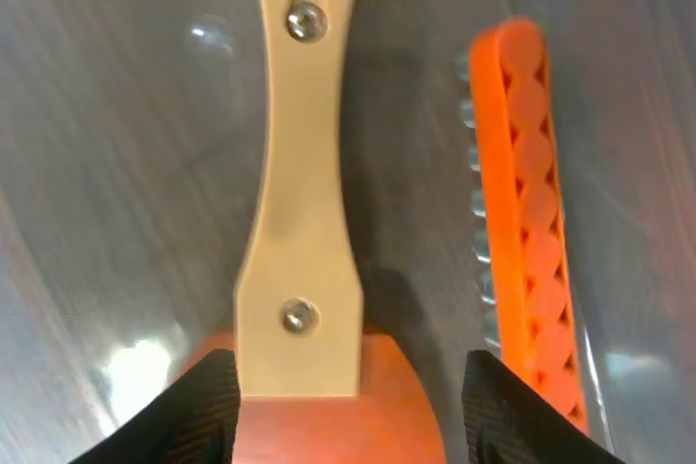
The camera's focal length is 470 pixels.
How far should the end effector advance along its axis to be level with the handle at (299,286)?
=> 3.3 centimeters
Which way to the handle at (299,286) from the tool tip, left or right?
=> left
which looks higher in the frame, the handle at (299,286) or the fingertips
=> the handle at (299,286)
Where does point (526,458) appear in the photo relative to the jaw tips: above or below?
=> below
